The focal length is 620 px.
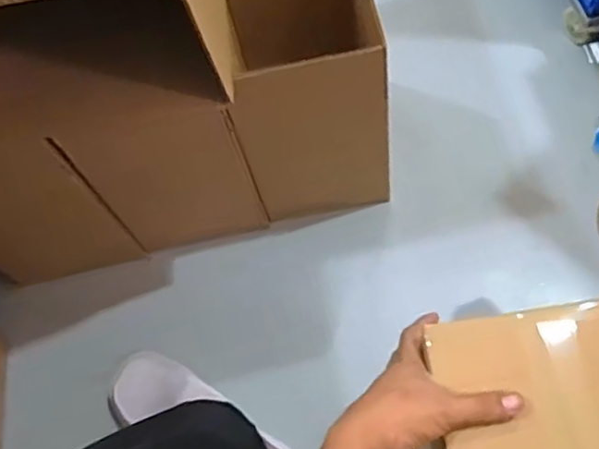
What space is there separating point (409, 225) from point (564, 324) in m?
0.486

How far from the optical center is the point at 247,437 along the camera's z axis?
801 millimetres

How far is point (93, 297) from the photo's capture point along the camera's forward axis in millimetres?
999

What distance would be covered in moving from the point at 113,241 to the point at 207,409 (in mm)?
332

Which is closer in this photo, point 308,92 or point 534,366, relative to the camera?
point 534,366

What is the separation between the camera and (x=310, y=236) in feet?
3.351

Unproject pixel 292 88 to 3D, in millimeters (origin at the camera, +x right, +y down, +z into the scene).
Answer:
(-8, -165, 732)

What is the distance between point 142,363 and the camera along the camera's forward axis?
0.958 m

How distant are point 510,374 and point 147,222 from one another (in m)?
0.607

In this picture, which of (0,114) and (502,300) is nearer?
(0,114)

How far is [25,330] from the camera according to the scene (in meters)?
0.977

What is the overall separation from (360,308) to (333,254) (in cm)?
9.6

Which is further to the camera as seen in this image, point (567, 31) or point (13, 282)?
point (567, 31)

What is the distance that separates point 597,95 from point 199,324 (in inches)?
31.63

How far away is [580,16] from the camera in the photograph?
1044 mm

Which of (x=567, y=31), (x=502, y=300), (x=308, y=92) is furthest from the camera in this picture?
(x=567, y=31)

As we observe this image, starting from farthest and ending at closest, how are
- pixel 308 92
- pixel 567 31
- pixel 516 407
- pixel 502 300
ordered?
1. pixel 567 31
2. pixel 502 300
3. pixel 308 92
4. pixel 516 407

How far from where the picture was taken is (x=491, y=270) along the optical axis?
3.119 ft

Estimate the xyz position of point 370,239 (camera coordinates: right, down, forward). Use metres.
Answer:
(0.117, 0.024, 1.008)

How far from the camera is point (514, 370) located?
515mm

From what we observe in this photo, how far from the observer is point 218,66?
61.8cm

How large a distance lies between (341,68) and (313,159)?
0.596ft

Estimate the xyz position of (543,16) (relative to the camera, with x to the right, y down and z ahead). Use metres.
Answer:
(0.455, -0.386, 1.080)
